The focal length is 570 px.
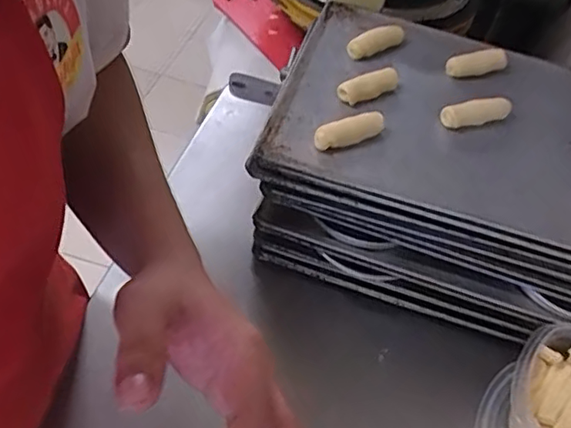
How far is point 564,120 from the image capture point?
0.725m

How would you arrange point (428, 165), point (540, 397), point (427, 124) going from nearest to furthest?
1. point (540, 397)
2. point (428, 165)
3. point (427, 124)

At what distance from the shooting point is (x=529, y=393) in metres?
0.553

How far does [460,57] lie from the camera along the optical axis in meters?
0.736

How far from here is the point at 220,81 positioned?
1.142 metres

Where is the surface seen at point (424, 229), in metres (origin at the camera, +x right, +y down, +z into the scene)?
(0.143, 0.016, 0.590)

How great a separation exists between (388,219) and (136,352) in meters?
0.368

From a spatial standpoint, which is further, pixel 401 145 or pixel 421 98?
pixel 421 98

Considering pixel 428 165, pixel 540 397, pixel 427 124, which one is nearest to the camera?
pixel 540 397

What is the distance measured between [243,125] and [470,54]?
34.0 centimetres

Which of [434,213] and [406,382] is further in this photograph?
[406,382]

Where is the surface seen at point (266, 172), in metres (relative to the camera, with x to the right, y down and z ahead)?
(-0.020, -0.043, 0.592)

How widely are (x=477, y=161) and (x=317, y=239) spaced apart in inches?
7.68

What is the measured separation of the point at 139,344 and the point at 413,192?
0.370 metres

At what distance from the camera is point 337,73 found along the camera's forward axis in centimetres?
68.9

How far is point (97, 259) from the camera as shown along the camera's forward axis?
657 mm

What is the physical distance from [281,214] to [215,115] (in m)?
0.309

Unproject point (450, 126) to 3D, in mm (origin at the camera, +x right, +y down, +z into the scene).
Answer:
(193, -102, 670)

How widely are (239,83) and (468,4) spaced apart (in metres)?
0.459

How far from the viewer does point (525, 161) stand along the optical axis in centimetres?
79.4

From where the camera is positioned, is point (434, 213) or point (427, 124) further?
point (427, 124)

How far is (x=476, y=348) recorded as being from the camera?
703 millimetres

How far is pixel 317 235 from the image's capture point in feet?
2.073
